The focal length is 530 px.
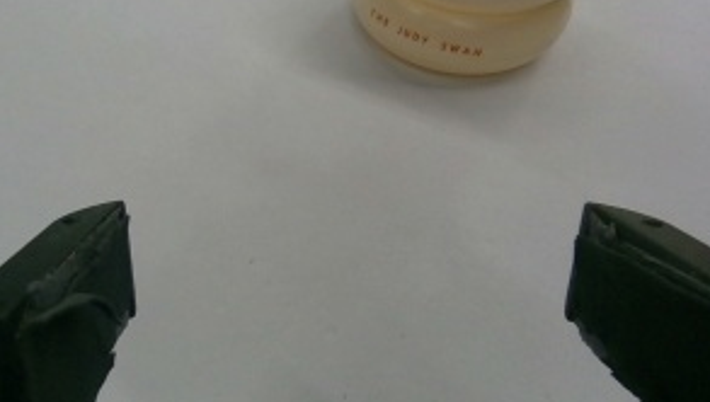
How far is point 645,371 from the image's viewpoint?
0.265ft

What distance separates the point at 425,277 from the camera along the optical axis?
18.4 cm

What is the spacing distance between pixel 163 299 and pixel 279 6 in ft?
0.566

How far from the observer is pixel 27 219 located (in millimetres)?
181

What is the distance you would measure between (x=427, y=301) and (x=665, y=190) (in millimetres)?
112

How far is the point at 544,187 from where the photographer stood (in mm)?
214

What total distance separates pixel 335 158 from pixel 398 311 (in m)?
0.069

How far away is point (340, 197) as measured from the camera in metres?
0.201

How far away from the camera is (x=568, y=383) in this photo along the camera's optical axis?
0.167 metres

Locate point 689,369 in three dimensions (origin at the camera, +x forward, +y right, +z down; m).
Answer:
(0.073, 0.043, 0.022)

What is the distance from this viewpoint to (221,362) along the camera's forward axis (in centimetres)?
15.8

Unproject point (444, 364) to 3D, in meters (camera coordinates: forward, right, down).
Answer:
(0.166, 0.027, 0.051)

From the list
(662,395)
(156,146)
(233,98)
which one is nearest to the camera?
(662,395)

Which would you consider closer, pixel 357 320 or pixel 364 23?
pixel 357 320

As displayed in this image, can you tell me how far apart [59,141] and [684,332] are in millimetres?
214

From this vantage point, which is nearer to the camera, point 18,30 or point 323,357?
point 323,357

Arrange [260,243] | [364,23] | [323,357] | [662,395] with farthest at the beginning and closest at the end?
[364,23] → [260,243] → [323,357] → [662,395]

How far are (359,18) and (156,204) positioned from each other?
0.133 m

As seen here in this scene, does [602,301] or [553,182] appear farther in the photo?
[553,182]

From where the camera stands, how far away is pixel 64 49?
23.8 cm

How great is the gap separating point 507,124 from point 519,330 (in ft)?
0.313

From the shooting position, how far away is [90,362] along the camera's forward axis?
0.246 feet

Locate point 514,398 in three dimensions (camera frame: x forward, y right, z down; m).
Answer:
(0.162, 0.047, 0.059)
